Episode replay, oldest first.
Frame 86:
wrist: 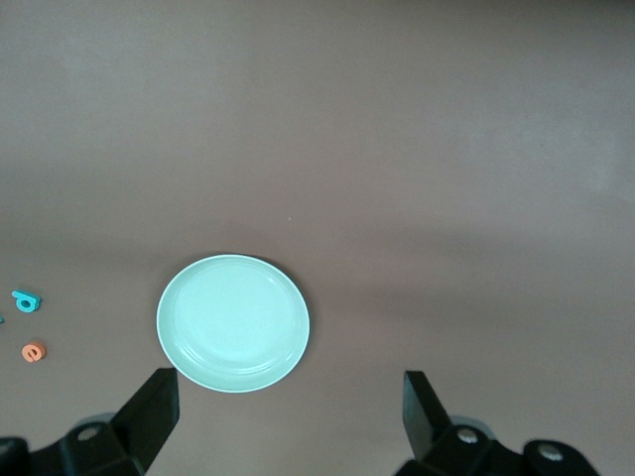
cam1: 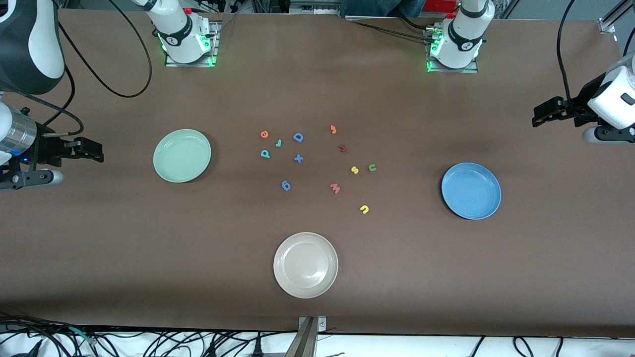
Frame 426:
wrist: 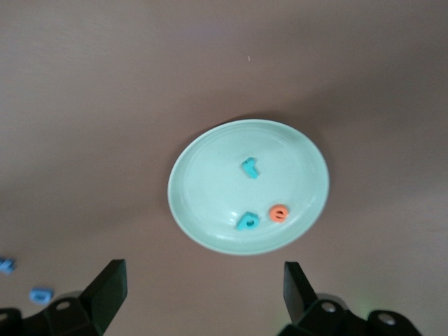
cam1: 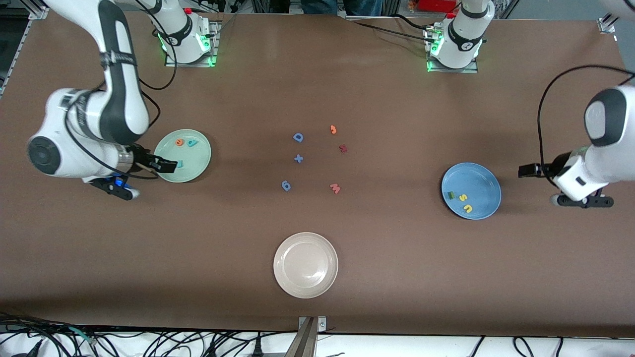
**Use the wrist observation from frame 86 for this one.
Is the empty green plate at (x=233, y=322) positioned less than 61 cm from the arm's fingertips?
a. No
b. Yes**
b. Yes

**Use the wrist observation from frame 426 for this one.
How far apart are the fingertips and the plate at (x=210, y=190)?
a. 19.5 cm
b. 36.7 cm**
a. 19.5 cm

